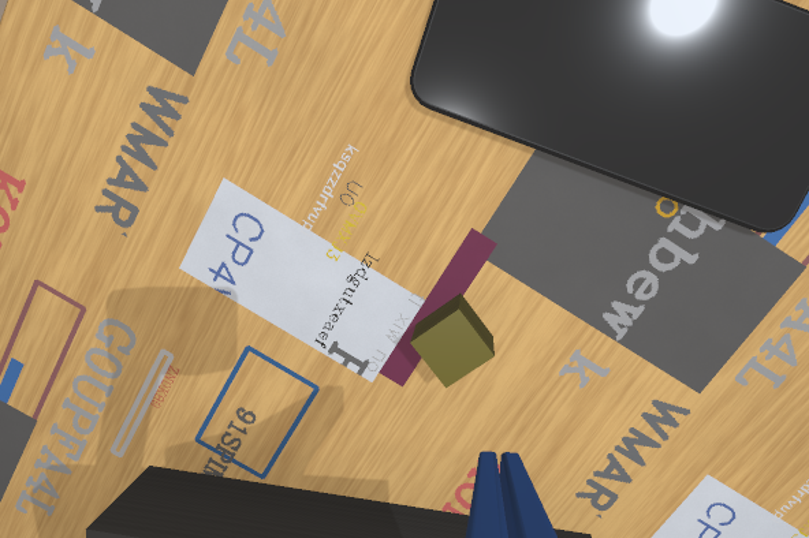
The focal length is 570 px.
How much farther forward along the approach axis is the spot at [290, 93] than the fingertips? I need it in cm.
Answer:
14.9 cm.
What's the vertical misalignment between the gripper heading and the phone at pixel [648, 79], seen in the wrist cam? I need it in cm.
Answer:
7.9 cm up.
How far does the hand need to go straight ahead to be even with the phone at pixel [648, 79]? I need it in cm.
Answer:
13.5 cm.
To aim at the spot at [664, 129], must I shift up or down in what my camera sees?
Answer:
Up.
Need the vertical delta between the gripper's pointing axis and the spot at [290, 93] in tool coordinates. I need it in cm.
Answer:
7.5 cm up.
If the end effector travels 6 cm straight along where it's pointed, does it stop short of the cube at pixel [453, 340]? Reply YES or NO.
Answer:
YES.
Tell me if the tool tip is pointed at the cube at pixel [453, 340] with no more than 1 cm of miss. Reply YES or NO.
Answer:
NO.
